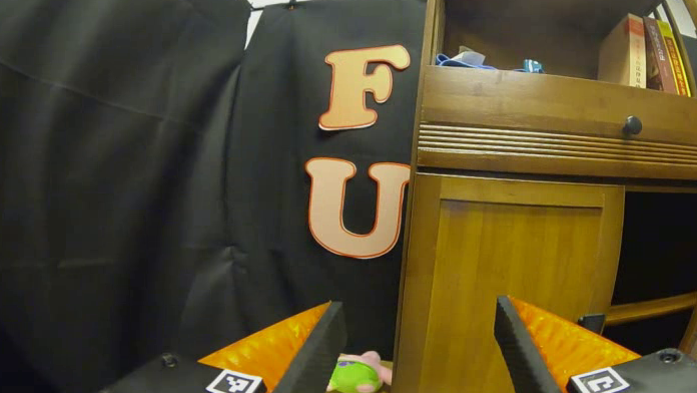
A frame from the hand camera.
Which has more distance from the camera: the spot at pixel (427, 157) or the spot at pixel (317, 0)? That would be the spot at pixel (317, 0).
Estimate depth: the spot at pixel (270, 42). Looks like 1.026 m.
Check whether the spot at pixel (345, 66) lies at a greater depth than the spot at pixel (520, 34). Yep
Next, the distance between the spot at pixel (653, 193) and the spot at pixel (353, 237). I'd say 0.733 m.
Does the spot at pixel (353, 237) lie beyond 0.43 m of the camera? Yep
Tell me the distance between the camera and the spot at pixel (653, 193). It's roughly 0.326 m from the lens.
